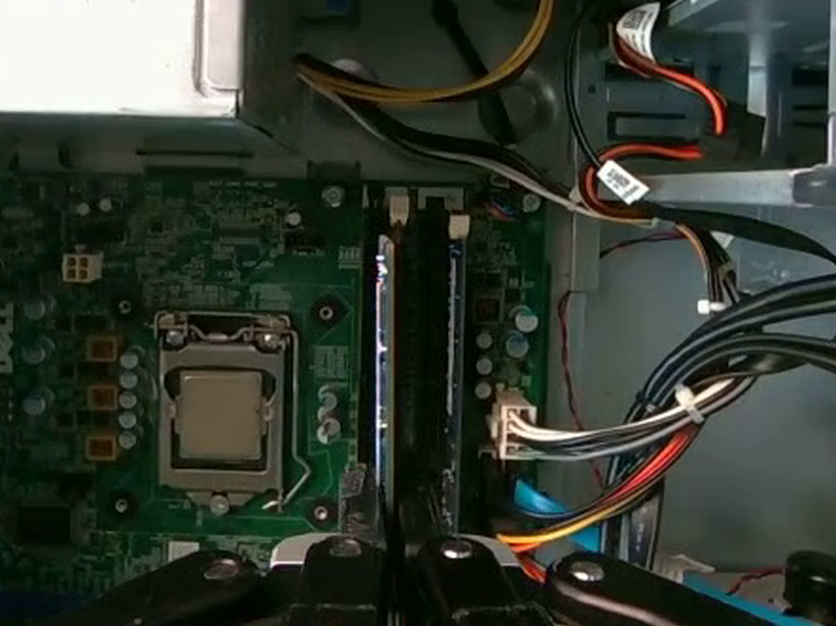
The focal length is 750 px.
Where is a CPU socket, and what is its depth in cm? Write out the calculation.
Location: (222, 364)
Edge pixels: (226, 313), (226, 511)
Apparent span = 511 - 313 = 198 px
Physical span ~ 7.3 cm
Depth = focal length * physical span / apparent span = 750 * 7.3 / 198 = 27.7 cm
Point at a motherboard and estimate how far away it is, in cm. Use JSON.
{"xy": [139, 356], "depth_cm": 27.5}
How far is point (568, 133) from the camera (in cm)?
28.2
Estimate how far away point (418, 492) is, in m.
0.13
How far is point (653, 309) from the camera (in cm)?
28.9
